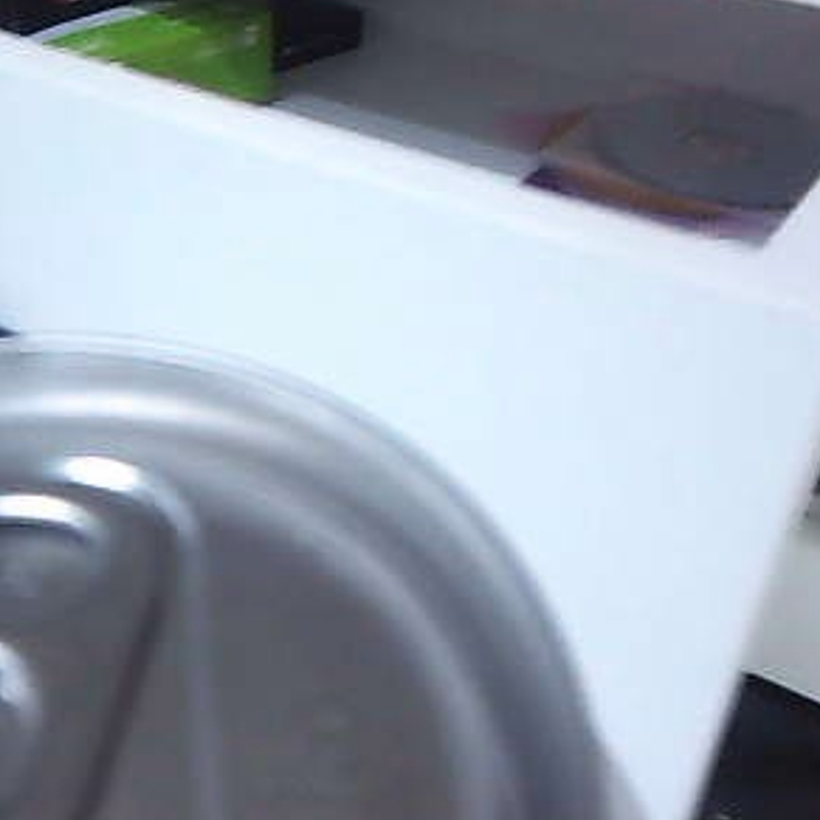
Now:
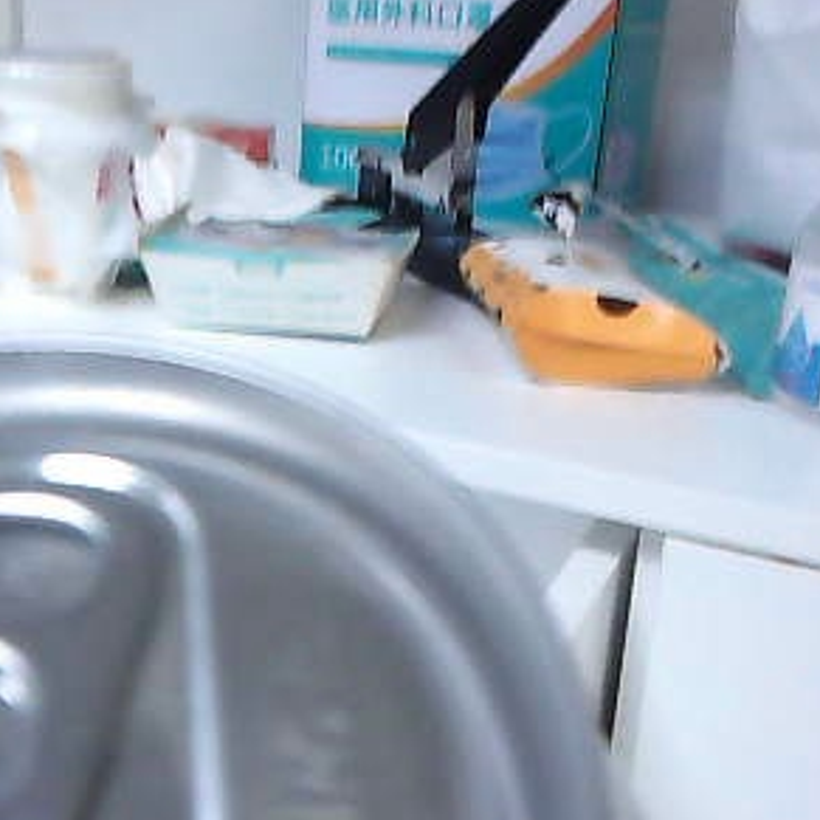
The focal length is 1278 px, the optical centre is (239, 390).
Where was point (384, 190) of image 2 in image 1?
out of view
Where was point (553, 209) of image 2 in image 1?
out of view
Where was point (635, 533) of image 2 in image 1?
out of view
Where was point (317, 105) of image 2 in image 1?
out of view
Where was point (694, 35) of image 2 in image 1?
out of view
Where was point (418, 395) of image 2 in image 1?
out of view
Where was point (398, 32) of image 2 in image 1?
out of view
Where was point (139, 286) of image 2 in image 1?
out of view
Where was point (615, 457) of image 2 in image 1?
out of view
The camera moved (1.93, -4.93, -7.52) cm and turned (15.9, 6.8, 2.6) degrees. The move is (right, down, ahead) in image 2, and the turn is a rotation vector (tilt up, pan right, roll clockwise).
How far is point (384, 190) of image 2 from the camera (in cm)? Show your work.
Match in image 1: out of view, so can't triangulate
Depth: about 88.0 cm
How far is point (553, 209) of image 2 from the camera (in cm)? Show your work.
Match in image 1: out of view, so can't triangulate
Depth: about 75.2 cm
